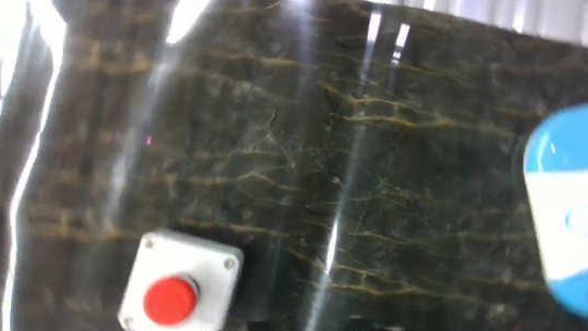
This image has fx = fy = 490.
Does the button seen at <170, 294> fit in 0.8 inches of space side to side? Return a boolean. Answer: false
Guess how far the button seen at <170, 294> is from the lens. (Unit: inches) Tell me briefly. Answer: That's 12.8 inches.
